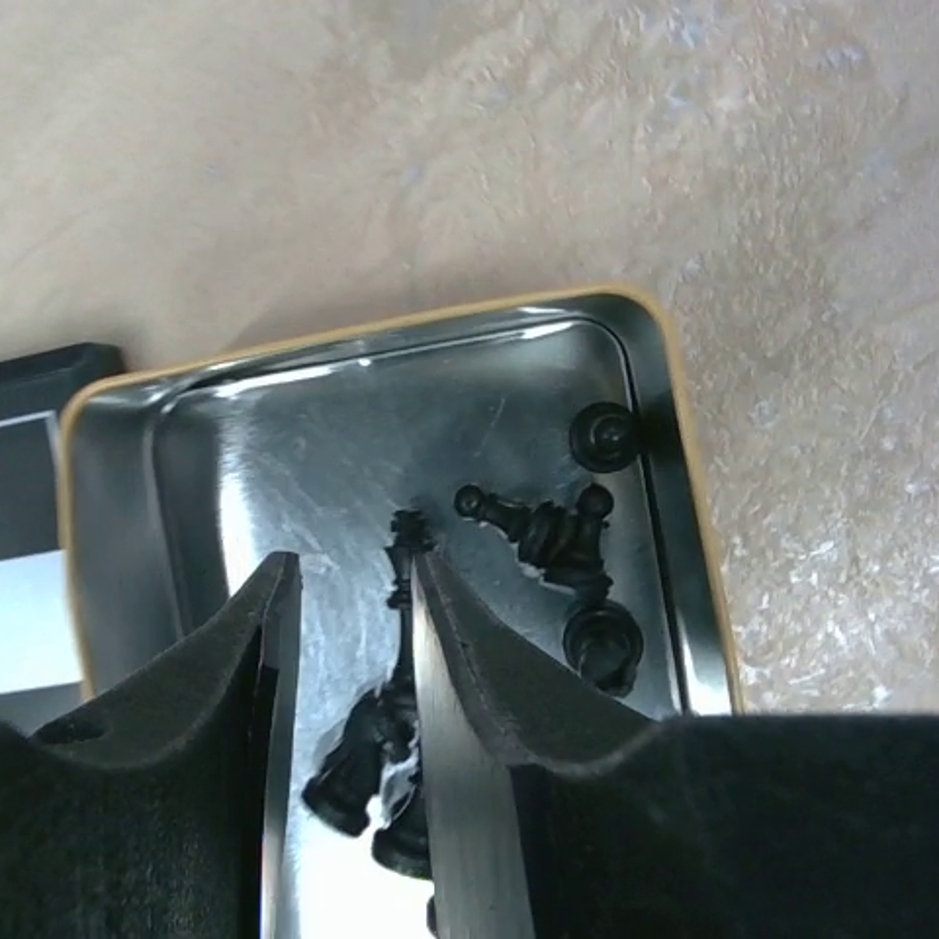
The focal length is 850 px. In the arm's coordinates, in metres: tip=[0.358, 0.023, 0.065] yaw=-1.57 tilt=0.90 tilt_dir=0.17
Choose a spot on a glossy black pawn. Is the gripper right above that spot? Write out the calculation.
Glossy black pawn: at (605, 435)
Going straight down, the gripper lands at: (400, 544)
Offset right in the image ≈ 0.045 m
Offset up in the image ≈ 0.025 m
Image right, in the arm's axes = (cos(yaw), sin(yaw)) = (cos(-1.57), sin(-1.57)) = (0.001, -1.000)
Image up, in the arm's axes = (-sin(yaw), cos(yaw)) = (1.000, 0.001)
Move = offset right × image right + offset up × image up = 0.045 × (0.001, -1.000) + 0.025 × (1.000, 0.001) = (0.025, -0.045) m
Target = tip + move = (0.358, 0.023) + (0.025, -0.045) = (0.383, -0.022) m
Length of the move = √(0.025² + (-0.045)²) = 0.051 m
Lined up (within 0.02 m)? 0.051 ≥ 0.02, so no
